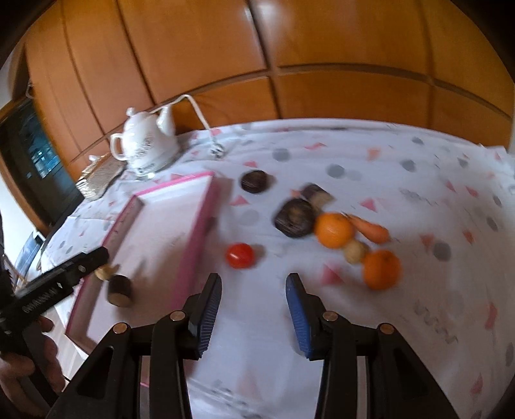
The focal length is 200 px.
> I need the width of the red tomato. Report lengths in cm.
Approximately 3.0 centimetres.
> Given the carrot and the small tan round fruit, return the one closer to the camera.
The carrot.
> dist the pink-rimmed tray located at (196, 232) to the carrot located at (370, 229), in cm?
Approximately 19.7 centimetres.
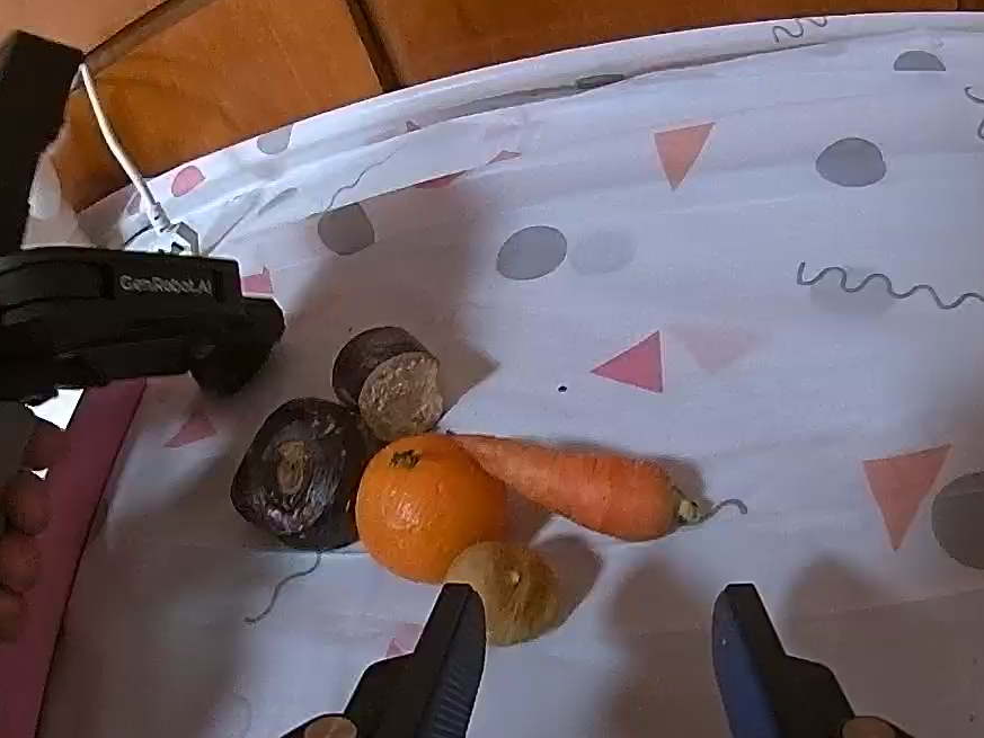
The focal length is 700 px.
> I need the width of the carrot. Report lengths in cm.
Approximately 1.8 centimetres.
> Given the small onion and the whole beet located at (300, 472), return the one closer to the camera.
The small onion.
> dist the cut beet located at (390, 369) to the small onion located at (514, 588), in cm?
Approximately 9.0 centimetres.
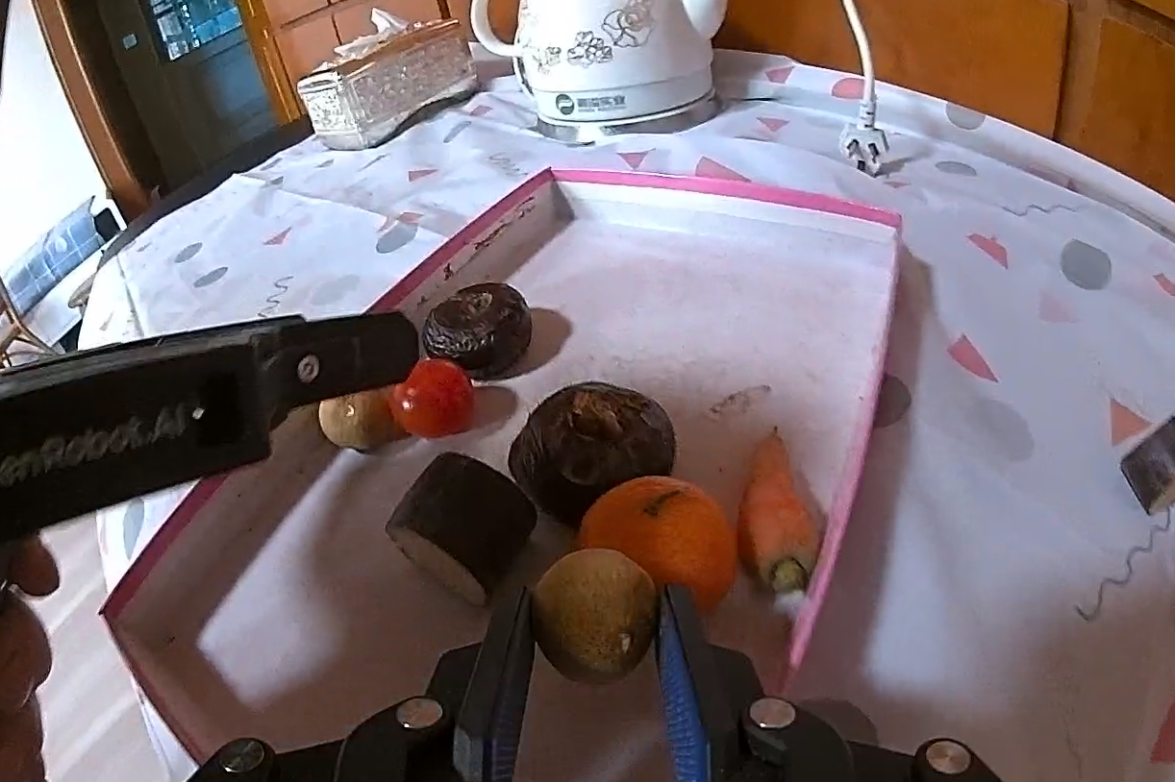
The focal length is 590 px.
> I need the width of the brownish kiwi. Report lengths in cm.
Approximately 2.6 centimetres.
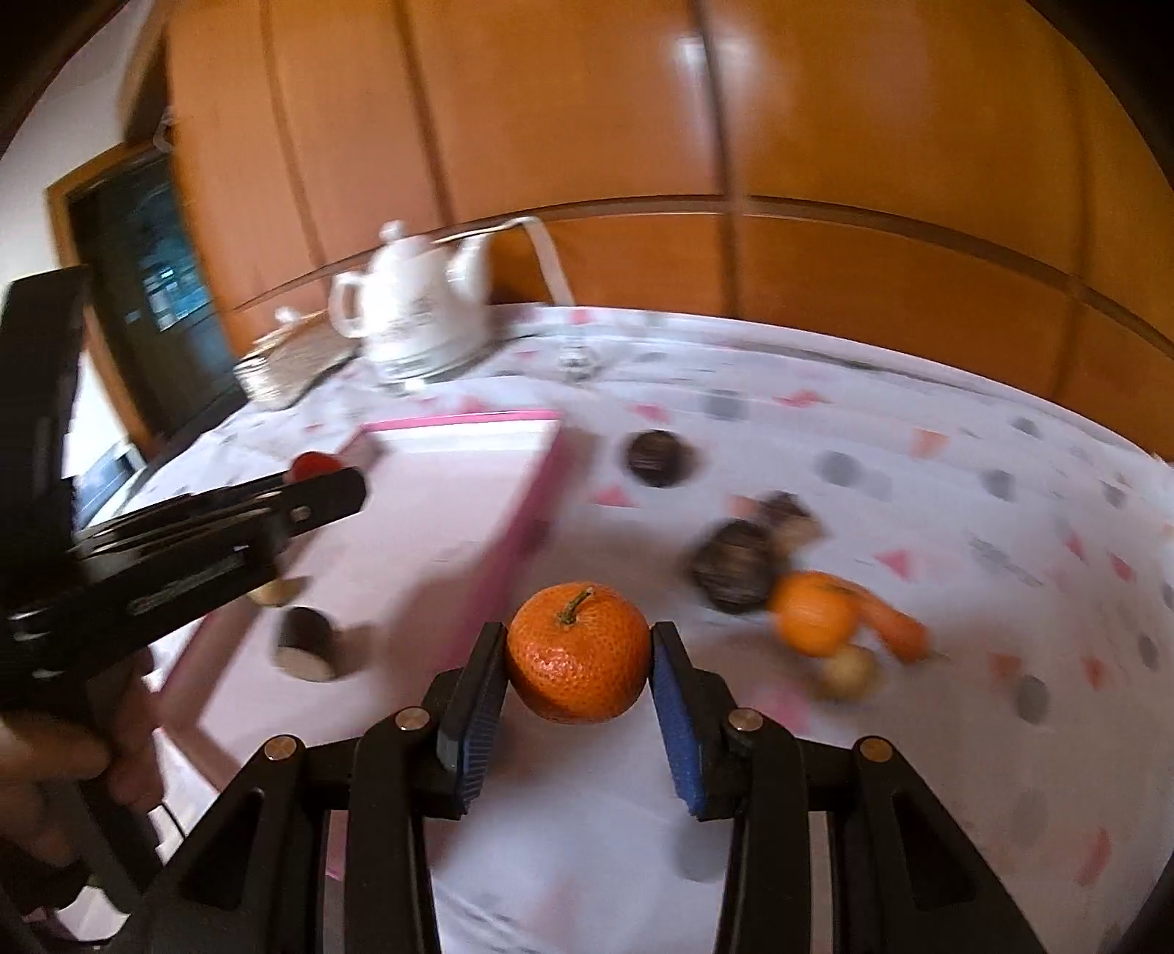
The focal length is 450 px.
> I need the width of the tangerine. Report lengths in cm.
Approximately 3.6 centimetres.
